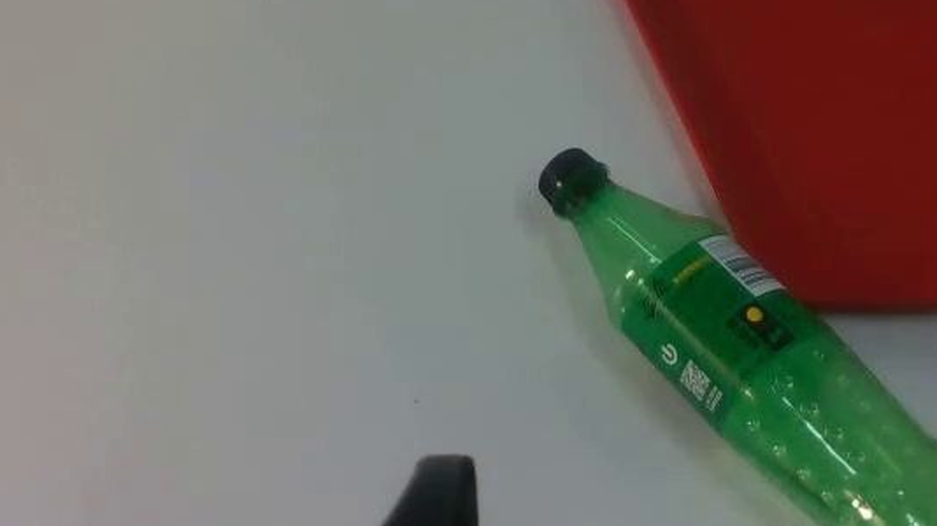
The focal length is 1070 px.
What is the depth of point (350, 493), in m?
0.42
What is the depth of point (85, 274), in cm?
49.3
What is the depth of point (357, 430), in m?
0.44
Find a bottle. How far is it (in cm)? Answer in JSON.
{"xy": [922, 525], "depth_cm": 36.3}
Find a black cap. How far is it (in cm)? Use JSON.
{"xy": [574, 174], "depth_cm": 47.2}
